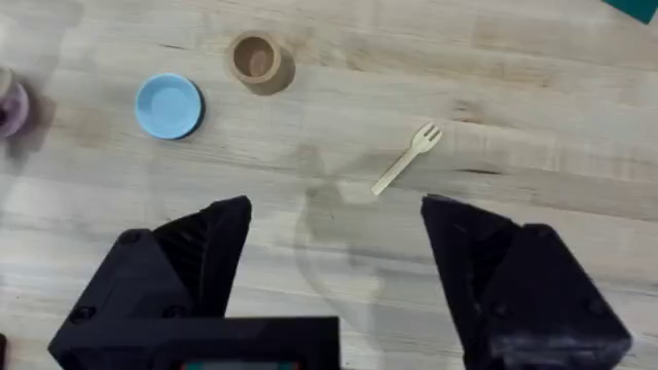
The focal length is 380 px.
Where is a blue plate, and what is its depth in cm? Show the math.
Location: (168, 104)
Endpoints: (136, 106), (202, 106)
Span in pixels = 202 − 136 = 66 px
True span ≈ 7.9 cm
Distance = focal length × true span ÷ span in pixels = 380 × 7.9 ÷ 66 = 45.5 cm
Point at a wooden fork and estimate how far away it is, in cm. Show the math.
Location: (428, 135)
Endpoints: (372, 191), (436, 127)
Span in pixels = √((436 − 372)² + (191 − 127)²) = 91 px
True span ≈ 11.0 cm
Distance = focal length × true span ÷ span in pixels = 380 × 11.0 ÷ 91 = 45.9 cm
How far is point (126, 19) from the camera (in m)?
0.459
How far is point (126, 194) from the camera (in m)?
0.461
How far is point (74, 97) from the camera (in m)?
0.460
